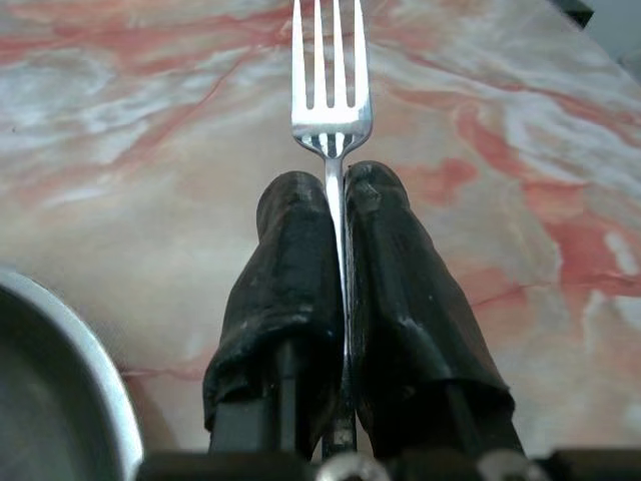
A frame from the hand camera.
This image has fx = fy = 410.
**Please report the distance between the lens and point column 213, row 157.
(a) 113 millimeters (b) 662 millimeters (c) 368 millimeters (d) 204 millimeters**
d

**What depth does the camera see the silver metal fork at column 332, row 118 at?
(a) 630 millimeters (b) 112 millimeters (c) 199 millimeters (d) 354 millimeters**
b

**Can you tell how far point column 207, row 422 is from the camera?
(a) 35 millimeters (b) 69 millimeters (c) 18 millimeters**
b

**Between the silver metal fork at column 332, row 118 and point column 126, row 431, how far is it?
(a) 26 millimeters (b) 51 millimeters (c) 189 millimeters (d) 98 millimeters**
d

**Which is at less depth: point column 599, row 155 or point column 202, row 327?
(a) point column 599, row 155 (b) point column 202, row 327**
b

